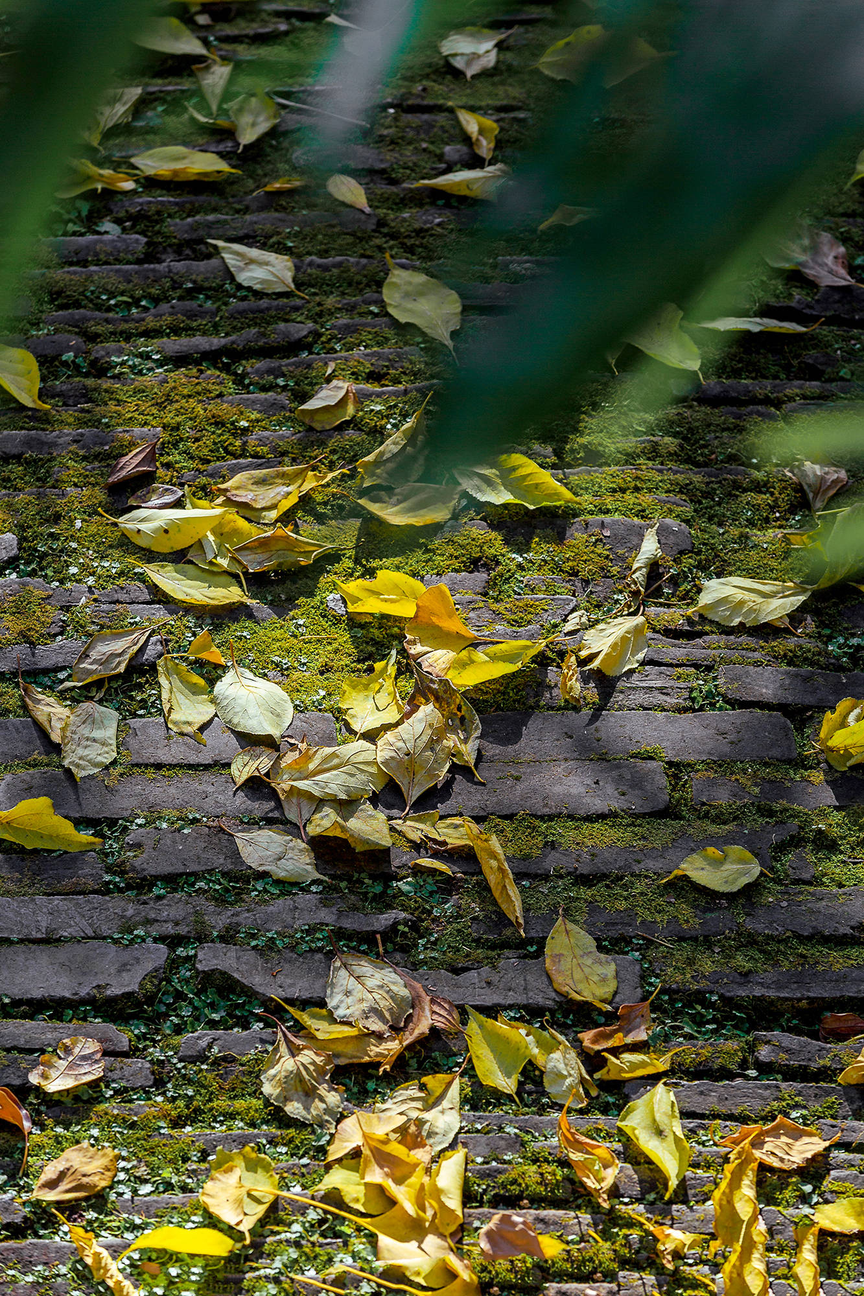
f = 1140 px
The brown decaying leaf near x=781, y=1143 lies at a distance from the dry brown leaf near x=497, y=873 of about 19.6 cm.
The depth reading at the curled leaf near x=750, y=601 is 71.6 cm.
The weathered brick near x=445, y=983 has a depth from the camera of 60.8 cm.
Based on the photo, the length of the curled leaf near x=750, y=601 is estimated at 7.0 cm.
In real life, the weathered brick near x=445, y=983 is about 23.7 cm long.
